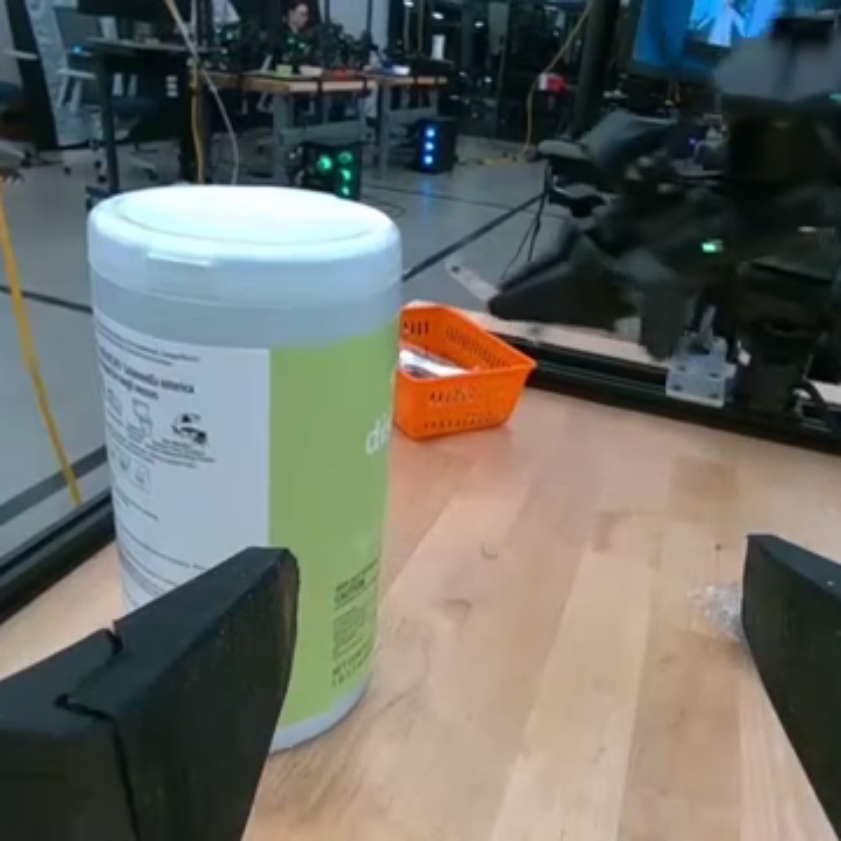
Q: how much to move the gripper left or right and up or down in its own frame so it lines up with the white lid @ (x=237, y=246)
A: left: 74 millimeters / up: 29 millimeters
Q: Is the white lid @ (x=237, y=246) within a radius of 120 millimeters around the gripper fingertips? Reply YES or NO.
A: NO
